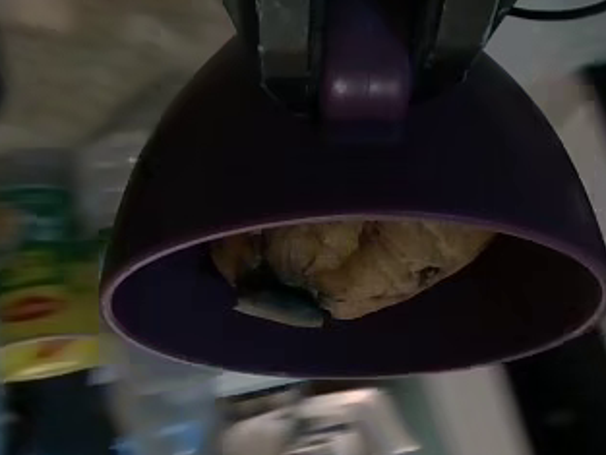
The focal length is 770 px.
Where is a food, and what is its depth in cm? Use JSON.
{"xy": [351, 270], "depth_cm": 16.1}
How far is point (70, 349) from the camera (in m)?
0.454
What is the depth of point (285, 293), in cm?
16.6
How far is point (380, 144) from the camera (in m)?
0.097
